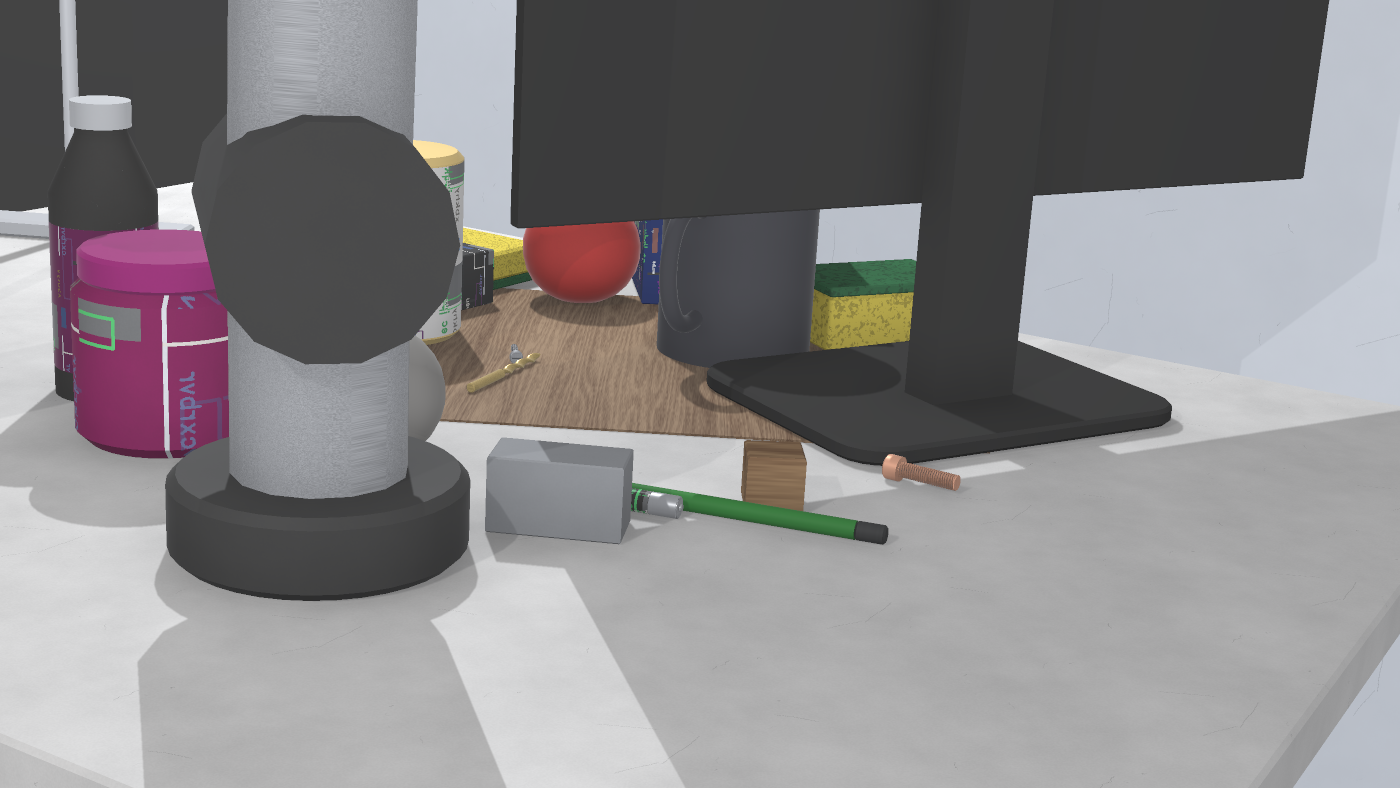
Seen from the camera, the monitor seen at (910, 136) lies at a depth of 1018 mm.
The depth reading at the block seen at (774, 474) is 891 mm.
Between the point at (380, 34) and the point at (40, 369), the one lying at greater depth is the point at (40, 369).
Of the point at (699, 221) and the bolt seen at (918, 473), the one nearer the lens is the bolt seen at (918, 473).
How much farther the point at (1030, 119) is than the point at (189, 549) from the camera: 244 mm.
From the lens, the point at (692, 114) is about 946 mm away.
